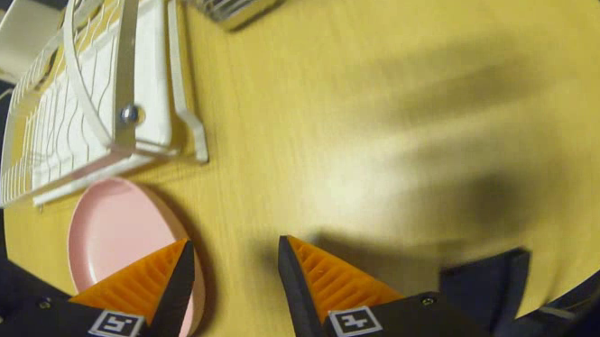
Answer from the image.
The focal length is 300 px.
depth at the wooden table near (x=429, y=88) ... 17.1 centimetres
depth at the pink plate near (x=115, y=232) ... 25.5 centimetres
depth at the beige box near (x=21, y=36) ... 35.0 centimetres
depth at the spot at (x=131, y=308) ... 7.8 centimetres
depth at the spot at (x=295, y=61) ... 21.0 centimetres
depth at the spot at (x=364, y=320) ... 7.7 centimetres
